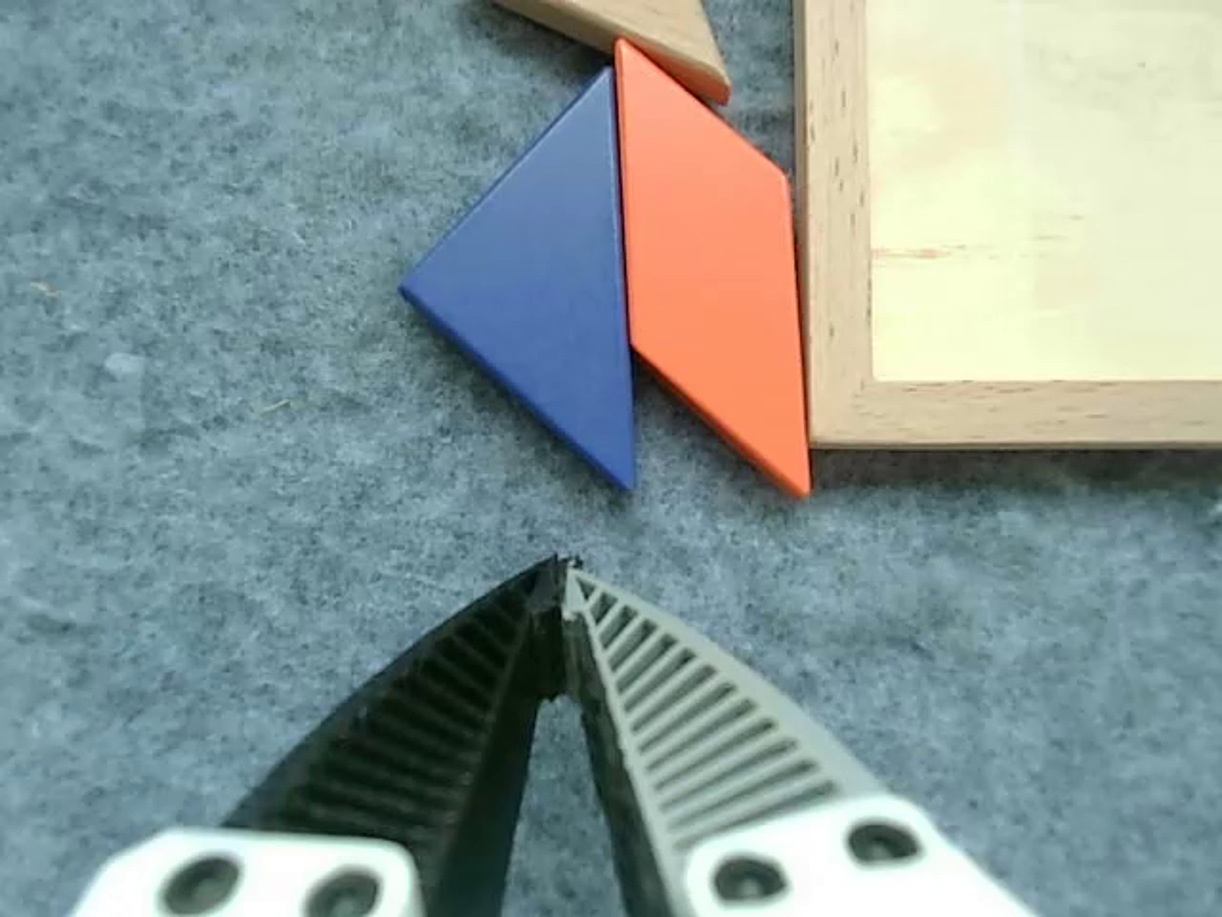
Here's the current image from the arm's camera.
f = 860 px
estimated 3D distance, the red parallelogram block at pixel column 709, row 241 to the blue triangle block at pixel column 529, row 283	2.7 centimetres.
